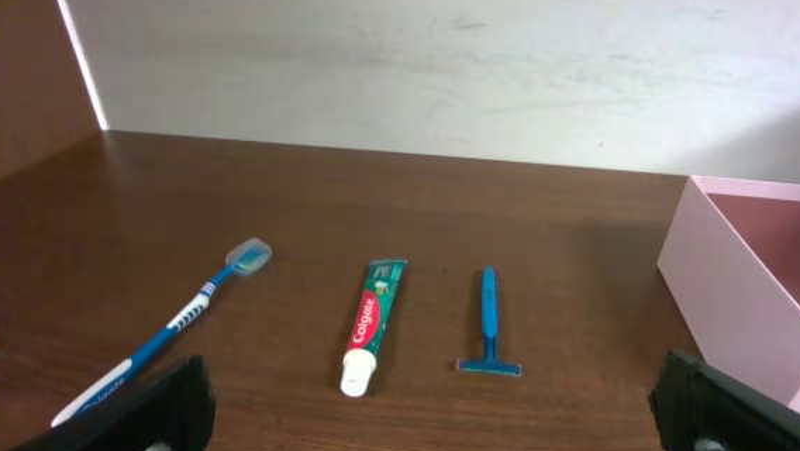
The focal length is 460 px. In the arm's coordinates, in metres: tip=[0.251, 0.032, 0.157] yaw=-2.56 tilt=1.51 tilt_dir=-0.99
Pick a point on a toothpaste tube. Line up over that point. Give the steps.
Toothpaste tube: pixel (385, 269)
Where the gripper would land: below the picture
Error right in the picture ≈ -0.037 m
Error up in the picture ≈ 0.241 m
Picture right, in the arm's axes = (cos(yaw), sin(yaw)) = (cos(-2.56), sin(-2.56)) = (-0.836, -0.549)
Picture up, in the arm's axes = (-sin(yaw), cos(yaw)) = (0.549, -0.836)
Move = error right × picture right + error up × picture up = -0.037 × (-0.836, -0.549) + 0.241 × (0.549, -0.836) = (0.163, -0.181) m
Goal = tip + move = (0.251, 0.032) + (0.163, -0.181) = (0.414, -0.149) m
Distance to move = √(0.163² + (-0.181)²) = 0.244 m
Already lined up (within 0.02 m)? 0.244 ≥ 0.02, so no
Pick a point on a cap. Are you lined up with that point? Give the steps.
Cap: pixel (359, 362)
Where the gripper would land: below the picture
Error right in the picture ≈ -0.042 m
Error up in the picture ≈ 0.136 m
Picture right, in the arm's axes = (cos(yaw), sin(yaw)) = (cos(-2.56), sin(-2.56)) = (-0.836, -0.549)
Picture up, in the arm's axes = (-sin(yaw), cos(yaw)) = (0.549, -0.836)
Move = error right × picture right + error up × picture up = -0.042 × (-0.836, -0.549) + 0.136 × (0.549, -0.836) = (0.110, -0.091) m
Goal = tip + move = (0.251, 0.032) + (0.110, -0.091) = (0.361, -0.059) m
Distance to move = √(0.110² + (-0.091)²) = 0.143 m
Lined up (within 0.02 m)? 0.143 ≥ 0.02, so no
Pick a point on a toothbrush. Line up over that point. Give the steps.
Toothbrush: pixel (250, 255)
Where the gripper would land: below the picture
Error right in the picture ≈ -0.154 m
Error up in the picture ≈ 0.255 m
Picture right, in the arm's axes = (cos(yaw), sin(yaw)) = (cos(-2.56), sin(-2.56)) = (-0.836, -0.549)
Picture up, in the arm's axes = (-sin(yaw), cos(yaw)) = (0.549, -0.836)
Move = error right × picture right + error up × picture up = -0.154 × (-0.836, -0.549) + 0.255 × (0.549, -0.836) = (0.269, -0.129) m
Goal = tip + move = (0.251, 0.032) + (0.269, -0.129) = (0.520, -0.097) m
Distance to move = √(0.269² + (-0.129)²) = 0.298 m
Already lined up (within 0.02 m)? 0.298 ≥ 0.02, so no
